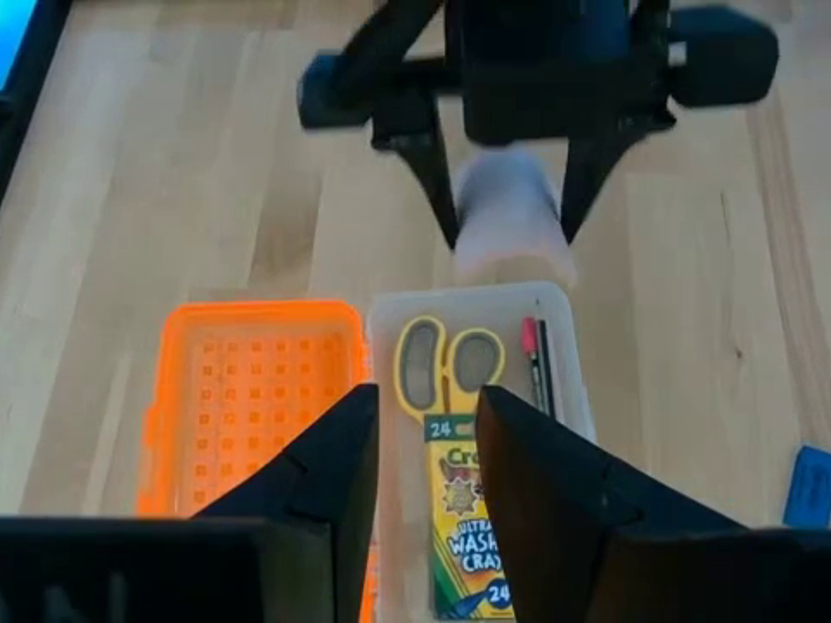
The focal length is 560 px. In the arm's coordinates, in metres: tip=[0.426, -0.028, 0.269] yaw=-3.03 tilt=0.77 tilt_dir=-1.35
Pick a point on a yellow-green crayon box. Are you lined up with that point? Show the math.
Yellow-green crayon box: at (464, 507)
Going straight down, the gripper lands at: (444, 514)
Gap right in the image ≈ 0.011 m
Gap up in the image ≈ 0.004 m
Image right, in the arm's axes = (cos(yaw), sin(yaw)) = (cos(-3.03), sin(-3.03)) = (-0.994, -0.111)
Image up, in the arm's axes = (-sin(yaw), cos(yaw)) = (0.111, -0.994)
Move = gap right × image right + gap up × image up = 0.011 × (-0.994, -0.111) + 0.004 × (0.111, -0.994) = (-0.010, -0.005) m
Target = tip + move = (0.426, -0.028) + (-0.010, -0.005) = (0.416, -0.033) m
Distance to move = √((-0.010)² + (-0.005)²) = 0.011 m
Lined up (within 0.02 m)? 0.011 < 0.02, so yes
